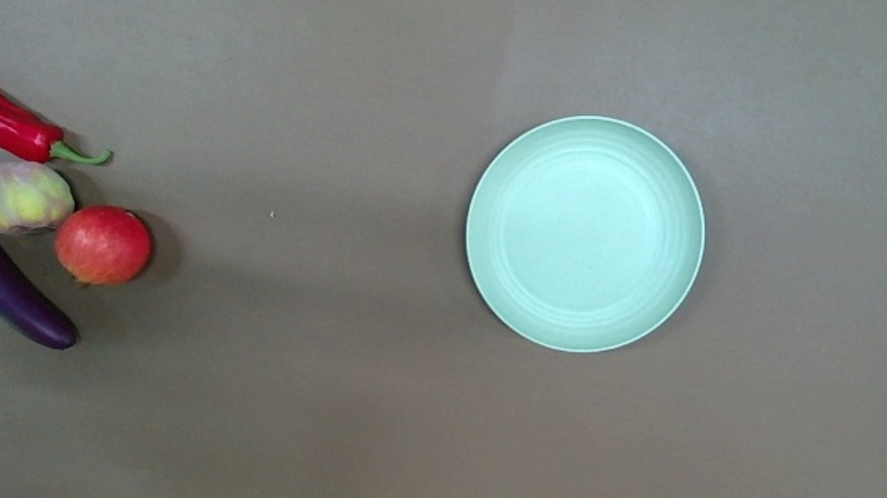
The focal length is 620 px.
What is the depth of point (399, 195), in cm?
60.7
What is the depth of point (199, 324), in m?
0.65
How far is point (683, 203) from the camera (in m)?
0.57
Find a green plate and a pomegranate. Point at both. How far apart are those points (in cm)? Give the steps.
Green plate: pixel (587, 232), depth: about 59.3 cm
Pomegranate: pixel (103, 245), depth: about 57.5 cm
Offset across the image: about 45.9 cm
Depth offset = 59.3 - 57.5 = 1.8 cm
Total distance = sqrt(offset across the image^2 + depth offset^2) = sqrt(45.9^2 + 1.8^2) = 45.9 cm
